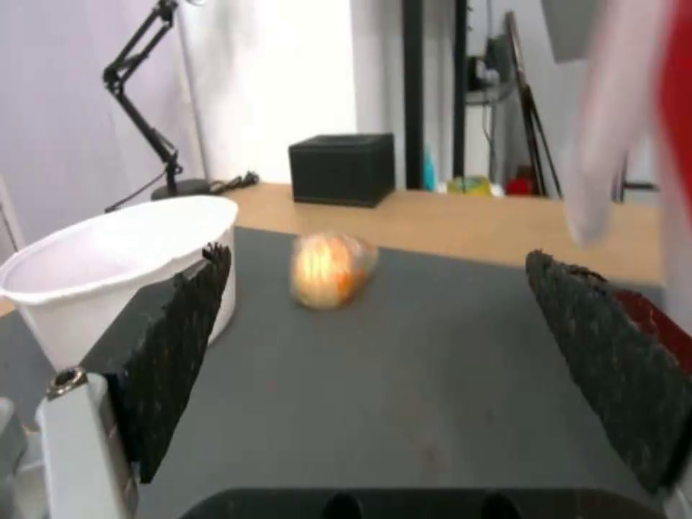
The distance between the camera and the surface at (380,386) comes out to 30.8 centimetres.
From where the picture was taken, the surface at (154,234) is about 47.8 centimetres away.
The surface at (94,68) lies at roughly 106.7 centimetres from the camera.
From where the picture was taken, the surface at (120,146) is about 116.4 centimetres away.
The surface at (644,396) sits 7.6 centimetres from the camera.
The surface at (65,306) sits 29.5 centimetres from the camera.
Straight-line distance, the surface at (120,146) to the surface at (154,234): 88.4 centimetres.
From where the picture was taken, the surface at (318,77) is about 81.2 centimetres away.
